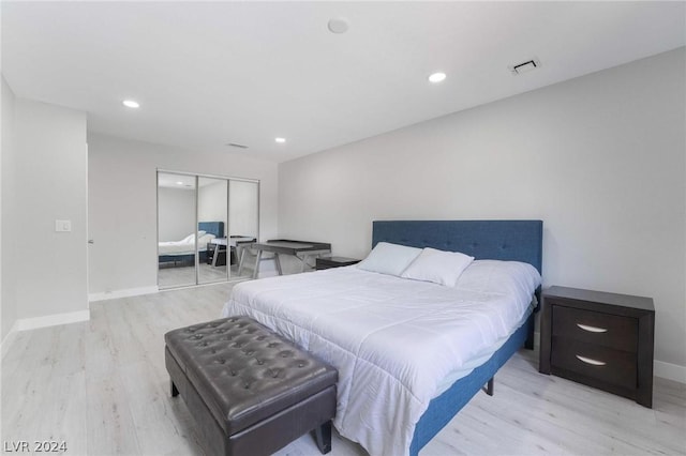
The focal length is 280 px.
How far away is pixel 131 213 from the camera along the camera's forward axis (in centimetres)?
445

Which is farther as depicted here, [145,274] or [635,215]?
[145,274]

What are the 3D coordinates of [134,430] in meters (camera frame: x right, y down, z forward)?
(-1.17, 1.14, 1.60)

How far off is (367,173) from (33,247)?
4040 mm

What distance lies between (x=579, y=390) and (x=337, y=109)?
3.27 meters

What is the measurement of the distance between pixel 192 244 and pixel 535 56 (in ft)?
17.6

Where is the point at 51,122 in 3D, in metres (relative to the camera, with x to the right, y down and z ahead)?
(-3.19, -1.16, 3.12)

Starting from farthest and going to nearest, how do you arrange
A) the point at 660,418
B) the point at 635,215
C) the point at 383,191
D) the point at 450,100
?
the point at 383,191
the point at 450,100
the point at 635,215
the point at 660,418

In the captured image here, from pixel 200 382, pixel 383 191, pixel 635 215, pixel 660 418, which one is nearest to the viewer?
pixel 200 382

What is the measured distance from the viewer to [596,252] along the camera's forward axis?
7.83 feet

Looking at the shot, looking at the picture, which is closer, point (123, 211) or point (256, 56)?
point (256, 56)

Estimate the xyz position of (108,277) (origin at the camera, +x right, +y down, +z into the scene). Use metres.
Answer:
(-3.51, 0.75, 4.26)

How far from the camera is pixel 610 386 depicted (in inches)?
77.6

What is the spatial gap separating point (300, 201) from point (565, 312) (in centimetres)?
441

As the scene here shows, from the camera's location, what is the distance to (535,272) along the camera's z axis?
255 cm

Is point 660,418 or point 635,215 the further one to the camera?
point 635,215

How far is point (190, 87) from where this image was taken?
2680 mm

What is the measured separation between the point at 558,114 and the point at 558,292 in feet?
5.24

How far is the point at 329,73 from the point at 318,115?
98 centimetres

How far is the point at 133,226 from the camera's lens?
4469 mm

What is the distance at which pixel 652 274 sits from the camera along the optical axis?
2.16 meters

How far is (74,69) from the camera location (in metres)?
2.37

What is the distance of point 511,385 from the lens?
209 cm
